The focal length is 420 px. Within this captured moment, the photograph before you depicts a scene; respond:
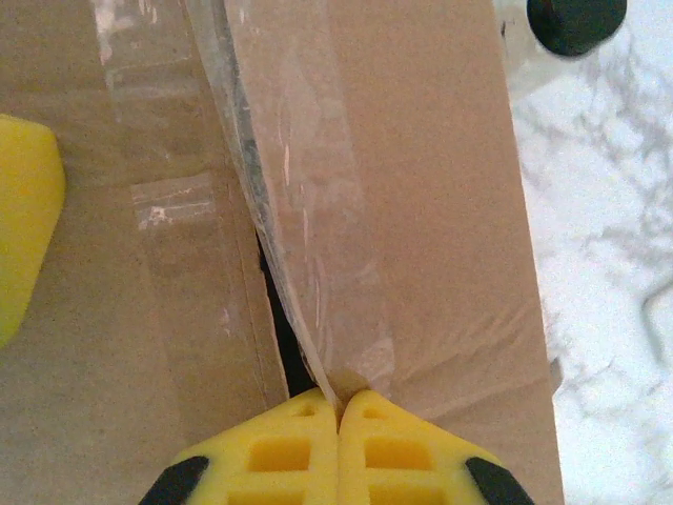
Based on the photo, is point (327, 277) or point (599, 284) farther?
point (599, 284)

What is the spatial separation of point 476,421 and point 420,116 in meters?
0.079

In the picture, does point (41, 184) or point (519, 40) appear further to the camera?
point (519, 40)

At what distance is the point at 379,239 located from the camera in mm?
93

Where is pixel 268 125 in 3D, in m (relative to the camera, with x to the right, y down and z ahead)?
(-0.014, -0.026, 0.084)

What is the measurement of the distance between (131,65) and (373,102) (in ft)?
0.171

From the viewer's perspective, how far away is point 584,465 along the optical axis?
317 millimetres

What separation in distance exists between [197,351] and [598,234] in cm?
32.4

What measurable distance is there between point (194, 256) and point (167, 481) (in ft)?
0.154

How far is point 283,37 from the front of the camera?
0.280 ft

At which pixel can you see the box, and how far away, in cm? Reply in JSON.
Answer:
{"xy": [421, 210], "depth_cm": 9.6}

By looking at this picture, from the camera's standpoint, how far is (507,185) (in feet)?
0.344

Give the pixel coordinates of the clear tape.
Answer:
(305, 263)

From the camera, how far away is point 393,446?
0.233 feet

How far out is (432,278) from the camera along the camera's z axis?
0.324ft

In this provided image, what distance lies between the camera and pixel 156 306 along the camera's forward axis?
91 mm

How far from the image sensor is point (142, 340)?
0.091m

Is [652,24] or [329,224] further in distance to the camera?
[652,24]

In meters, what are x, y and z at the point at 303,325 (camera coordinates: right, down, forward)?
(-0.007, 0.014, 0.085)
